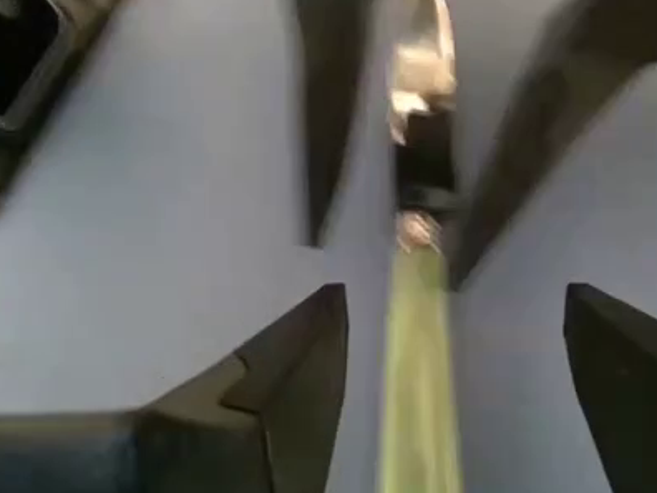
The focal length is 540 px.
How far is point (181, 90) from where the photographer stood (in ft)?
0.59

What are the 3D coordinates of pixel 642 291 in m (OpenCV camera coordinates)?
(0.079, 0.011, 0.127)

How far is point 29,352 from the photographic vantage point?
147mm

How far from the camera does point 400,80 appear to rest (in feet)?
0.53

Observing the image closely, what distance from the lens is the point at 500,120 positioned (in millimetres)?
156

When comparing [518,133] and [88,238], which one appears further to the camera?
[88,238]

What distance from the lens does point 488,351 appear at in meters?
0.13

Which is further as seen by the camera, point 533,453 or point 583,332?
point 533,453

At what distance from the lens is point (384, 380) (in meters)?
0.13

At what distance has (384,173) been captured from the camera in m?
0.15

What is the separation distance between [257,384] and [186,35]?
155mm

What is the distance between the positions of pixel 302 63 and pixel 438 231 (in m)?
0.06

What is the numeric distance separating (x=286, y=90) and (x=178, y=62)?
40 millimetres

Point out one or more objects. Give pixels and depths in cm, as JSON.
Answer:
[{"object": "handle", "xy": [420, 349], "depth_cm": 12.8}]

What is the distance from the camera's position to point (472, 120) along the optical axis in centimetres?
15.7

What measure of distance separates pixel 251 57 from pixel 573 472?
15.3 cm

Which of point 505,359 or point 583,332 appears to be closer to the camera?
point 583,332

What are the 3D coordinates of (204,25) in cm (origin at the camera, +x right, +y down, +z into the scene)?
(-4.2, -7.6, 19.1)
